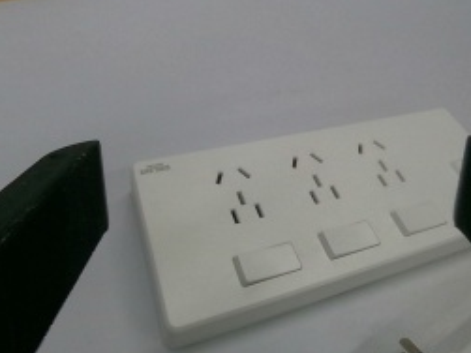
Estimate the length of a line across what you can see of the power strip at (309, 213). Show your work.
Physical size ≈ 8.8 cm
Endpoints: (294, 136), (327, 296)
Size in pixels = √((327 − 294)² + (296 − 136)²) = 163 px
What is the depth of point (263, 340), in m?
0.185
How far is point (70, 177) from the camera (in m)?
0.080
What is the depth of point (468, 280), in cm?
22.1
